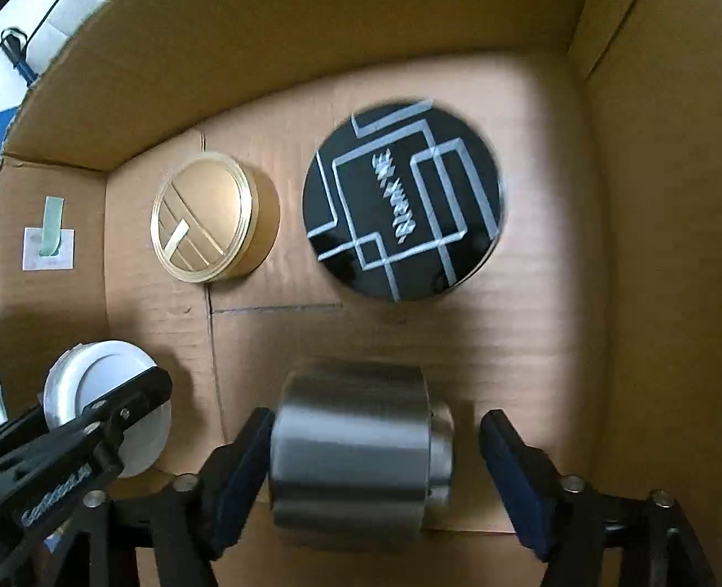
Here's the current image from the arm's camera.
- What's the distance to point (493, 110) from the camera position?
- 0.117 metres.
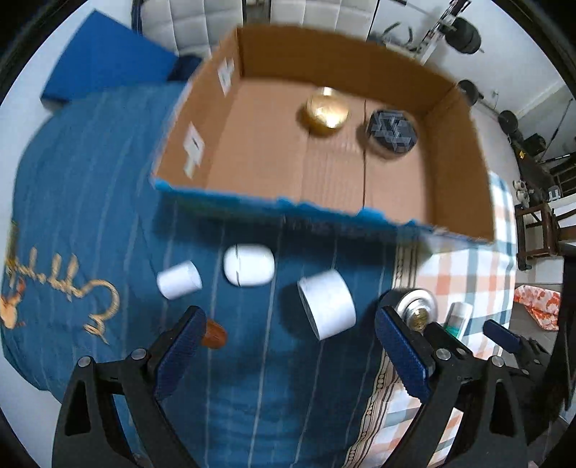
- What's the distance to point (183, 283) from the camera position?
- 0.225 metres.
